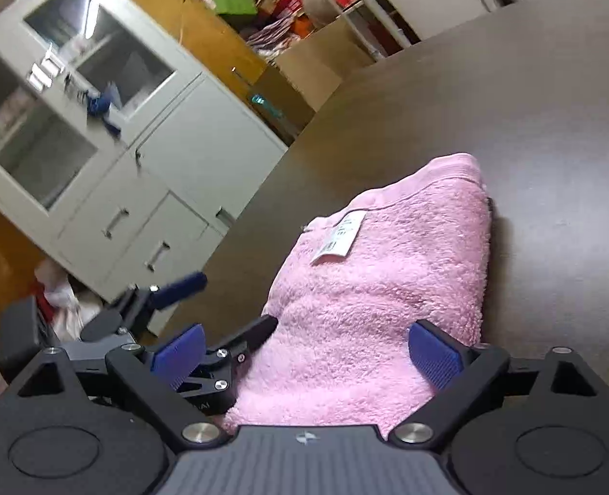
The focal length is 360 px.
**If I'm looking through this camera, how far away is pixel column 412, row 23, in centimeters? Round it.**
130 cm.

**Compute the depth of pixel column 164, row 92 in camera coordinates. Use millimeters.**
1084 mm.

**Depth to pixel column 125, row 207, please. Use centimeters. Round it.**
104 cm.

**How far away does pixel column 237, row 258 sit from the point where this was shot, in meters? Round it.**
0.45 m.

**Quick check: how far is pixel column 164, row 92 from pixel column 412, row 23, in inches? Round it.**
42 in.

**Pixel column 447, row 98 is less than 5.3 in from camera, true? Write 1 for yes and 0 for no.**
0

